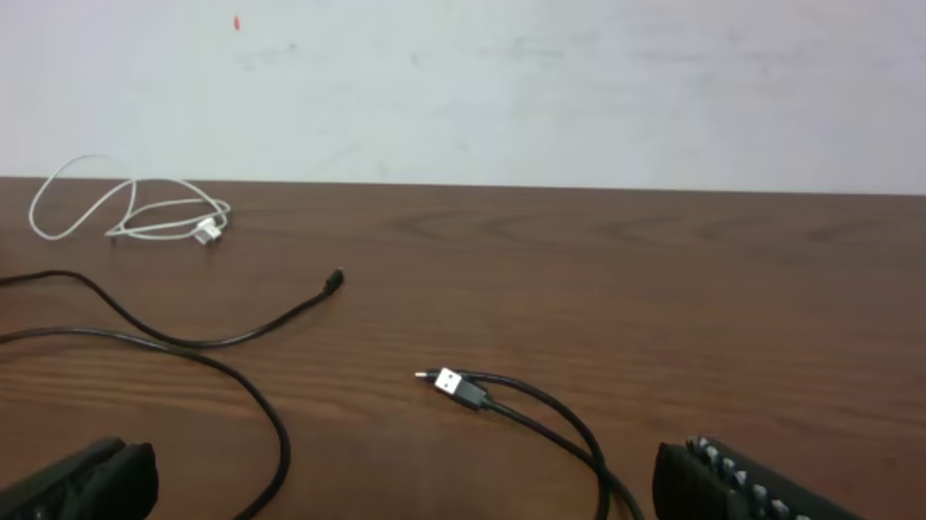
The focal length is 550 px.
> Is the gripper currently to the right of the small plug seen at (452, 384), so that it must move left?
no
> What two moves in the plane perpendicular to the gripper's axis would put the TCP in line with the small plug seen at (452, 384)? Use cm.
You'd move 3 cm to the right and 13 cm down.
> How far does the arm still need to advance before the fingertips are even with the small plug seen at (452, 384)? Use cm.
The small plug seen at (452, 384): 20 cm.
